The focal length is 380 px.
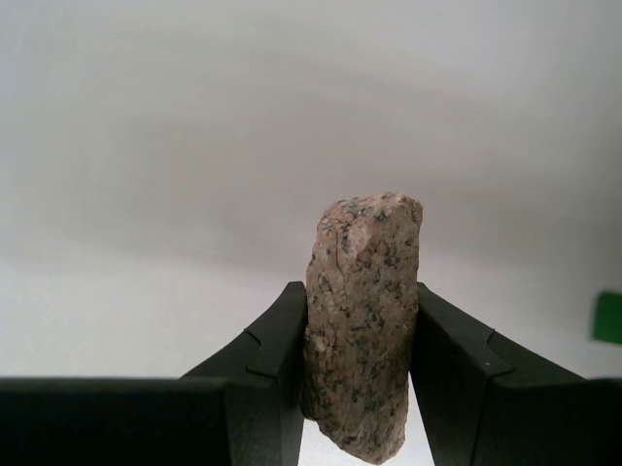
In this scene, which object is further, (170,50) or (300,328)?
(170,50)

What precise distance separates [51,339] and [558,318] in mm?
232

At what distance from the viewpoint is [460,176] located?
0.623ft

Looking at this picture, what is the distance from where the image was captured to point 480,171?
191 mm

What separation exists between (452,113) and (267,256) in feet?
0.385

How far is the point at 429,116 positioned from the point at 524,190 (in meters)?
0.061

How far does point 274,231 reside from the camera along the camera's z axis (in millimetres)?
177

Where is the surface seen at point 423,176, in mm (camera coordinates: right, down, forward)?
(51, -29, 188)

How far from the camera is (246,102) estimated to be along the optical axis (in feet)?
0.599

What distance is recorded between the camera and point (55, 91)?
0.173 metres

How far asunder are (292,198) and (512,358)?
5.12 inches

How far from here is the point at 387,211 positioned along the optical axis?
7.5cm

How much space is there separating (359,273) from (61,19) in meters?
0.198

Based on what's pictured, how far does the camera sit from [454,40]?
0.199 meters

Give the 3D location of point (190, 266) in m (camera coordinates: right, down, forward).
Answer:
(-0.057, 0.014, 0.171)

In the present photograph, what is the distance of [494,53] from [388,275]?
179 mm

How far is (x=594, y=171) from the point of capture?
19.8 centimetres

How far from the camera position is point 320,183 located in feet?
0.596

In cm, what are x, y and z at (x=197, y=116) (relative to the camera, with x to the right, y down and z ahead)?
(-5.7, -5.6, 17.9)

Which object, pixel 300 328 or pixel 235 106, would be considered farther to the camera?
pixel 235 106

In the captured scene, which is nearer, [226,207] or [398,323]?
[398,323]
